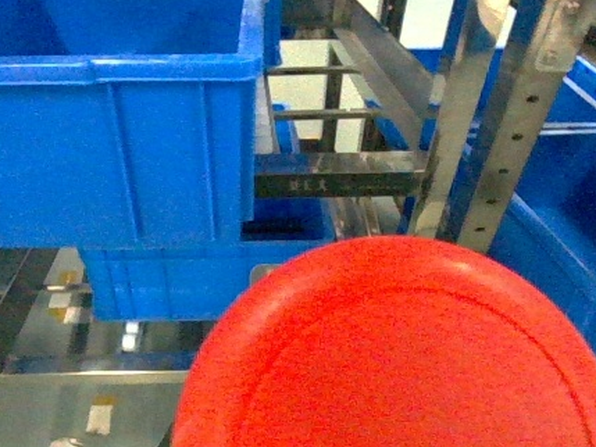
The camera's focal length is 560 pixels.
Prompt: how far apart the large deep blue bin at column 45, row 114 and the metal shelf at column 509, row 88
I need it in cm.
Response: Estimated: 47.6 cm.

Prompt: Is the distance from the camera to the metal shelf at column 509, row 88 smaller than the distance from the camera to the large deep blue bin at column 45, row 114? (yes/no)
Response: No.

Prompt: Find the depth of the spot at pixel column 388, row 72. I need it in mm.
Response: Approximately 920 mm.

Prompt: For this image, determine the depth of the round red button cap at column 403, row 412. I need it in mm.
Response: The round red button cap at column 403, row 412 sits about 73 mm away.

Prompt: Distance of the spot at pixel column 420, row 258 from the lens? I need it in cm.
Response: 7.6 cm, roughly.

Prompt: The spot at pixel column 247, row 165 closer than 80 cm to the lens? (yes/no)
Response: Yes.

